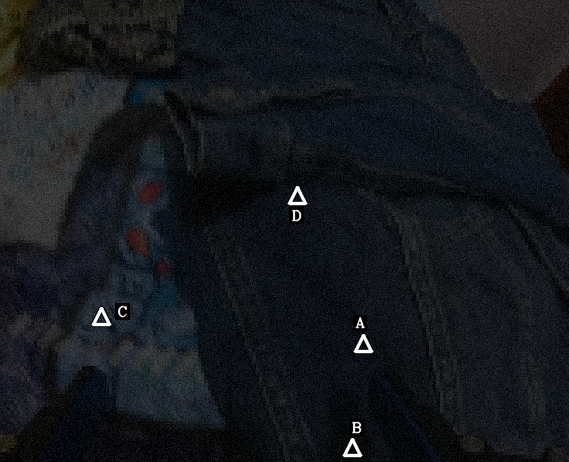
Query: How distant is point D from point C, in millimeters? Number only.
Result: 116
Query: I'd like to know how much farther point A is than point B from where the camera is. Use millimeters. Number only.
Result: 25
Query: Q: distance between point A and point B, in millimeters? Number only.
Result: 43
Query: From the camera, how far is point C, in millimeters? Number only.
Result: 153
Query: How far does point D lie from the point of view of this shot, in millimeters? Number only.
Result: 169
